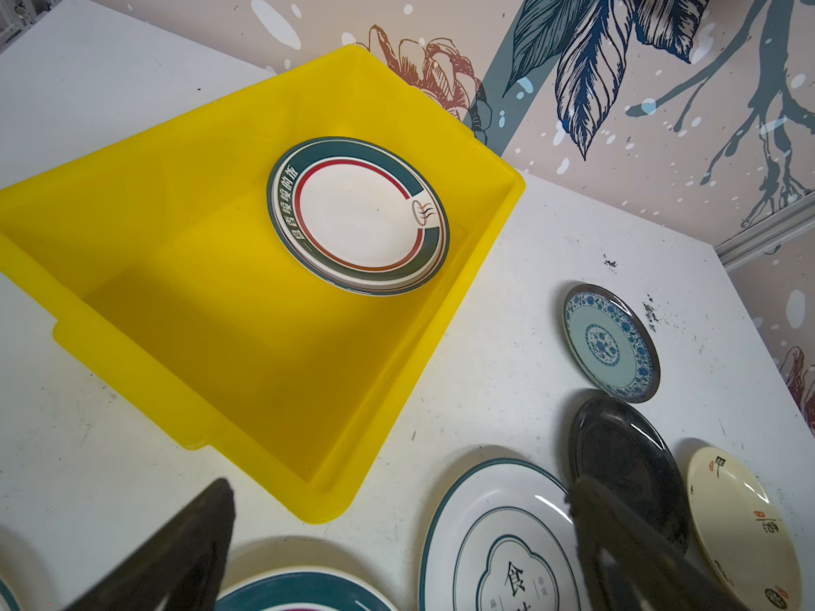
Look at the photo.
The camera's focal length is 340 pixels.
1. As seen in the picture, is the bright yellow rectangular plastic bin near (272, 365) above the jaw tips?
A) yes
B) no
A
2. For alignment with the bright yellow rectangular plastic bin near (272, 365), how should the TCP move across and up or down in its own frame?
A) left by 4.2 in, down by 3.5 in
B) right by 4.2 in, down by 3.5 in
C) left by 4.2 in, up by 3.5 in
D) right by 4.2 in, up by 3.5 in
A
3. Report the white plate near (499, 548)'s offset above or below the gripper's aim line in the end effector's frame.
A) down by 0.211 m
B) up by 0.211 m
A
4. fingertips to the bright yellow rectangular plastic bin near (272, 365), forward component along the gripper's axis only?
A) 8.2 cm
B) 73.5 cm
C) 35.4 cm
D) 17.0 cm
D
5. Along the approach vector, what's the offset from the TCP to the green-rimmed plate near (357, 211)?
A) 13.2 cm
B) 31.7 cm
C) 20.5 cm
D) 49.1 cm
B
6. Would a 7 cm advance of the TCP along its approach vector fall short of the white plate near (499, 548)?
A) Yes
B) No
A
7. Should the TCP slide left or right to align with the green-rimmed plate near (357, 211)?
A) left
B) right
A
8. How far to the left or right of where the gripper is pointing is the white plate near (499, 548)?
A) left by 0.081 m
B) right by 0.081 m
B
